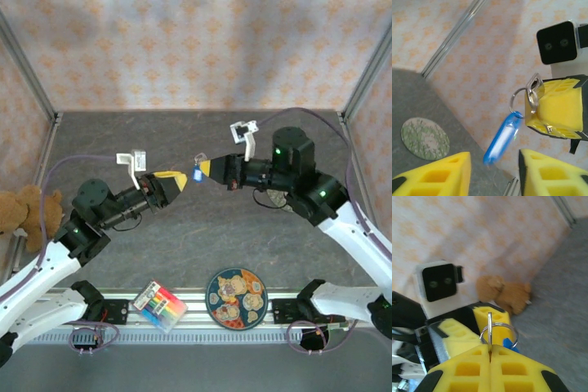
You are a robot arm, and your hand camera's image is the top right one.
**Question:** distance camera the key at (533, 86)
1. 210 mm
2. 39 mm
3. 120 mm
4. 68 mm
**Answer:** 3. 120 mm

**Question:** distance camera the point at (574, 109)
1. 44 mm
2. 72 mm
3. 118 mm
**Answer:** 3. 118 mm

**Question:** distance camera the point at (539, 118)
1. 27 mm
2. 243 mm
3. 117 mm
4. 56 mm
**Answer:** 3. 117 mm

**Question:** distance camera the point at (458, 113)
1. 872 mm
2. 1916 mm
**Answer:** 1. 872 mm

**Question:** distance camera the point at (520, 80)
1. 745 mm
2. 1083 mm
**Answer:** 1. 745 mm

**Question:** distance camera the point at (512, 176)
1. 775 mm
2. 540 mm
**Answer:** 1. 775 mm

